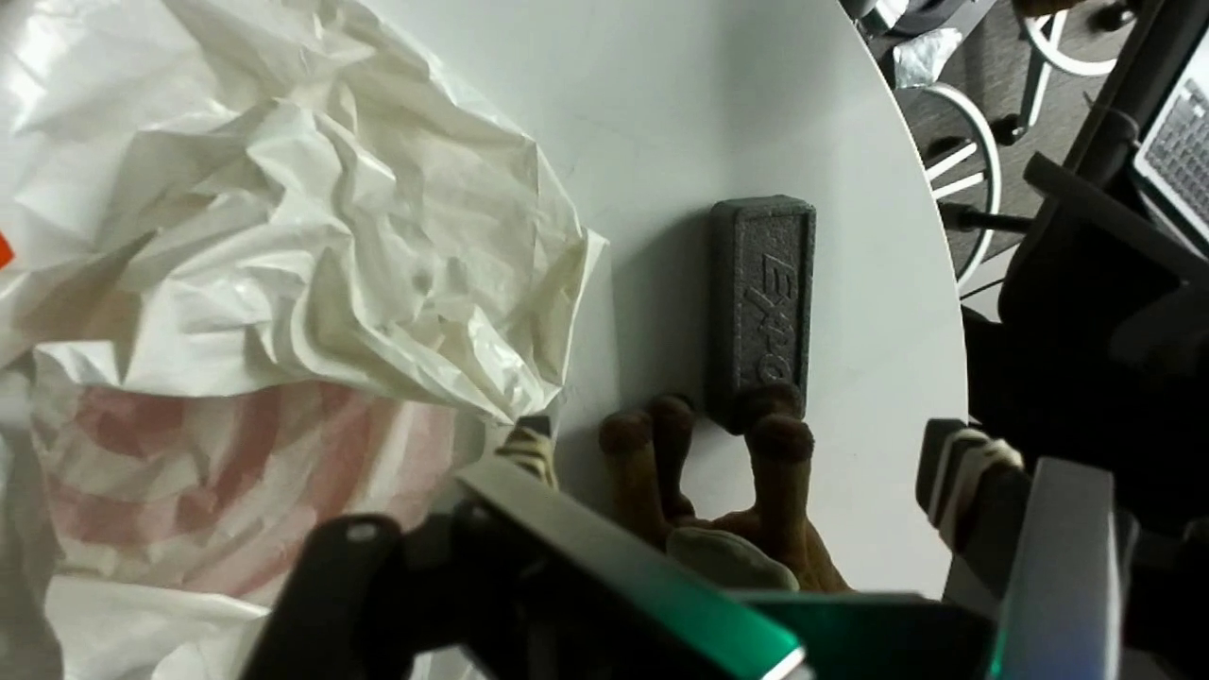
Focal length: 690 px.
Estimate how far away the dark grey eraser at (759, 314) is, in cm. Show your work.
Actual span ≈ 5.5 cm
Edge pixels: (708, 312), (810, 316)
Apparent span = √((810 − 708)² + (316 − 312)²) = 102 px
Depth = focal length × actual span / apparent span = 690 × 5.5 / 102 = 37.2 cm
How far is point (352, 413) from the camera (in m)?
0.339
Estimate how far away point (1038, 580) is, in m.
0.090
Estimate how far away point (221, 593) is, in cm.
33.5
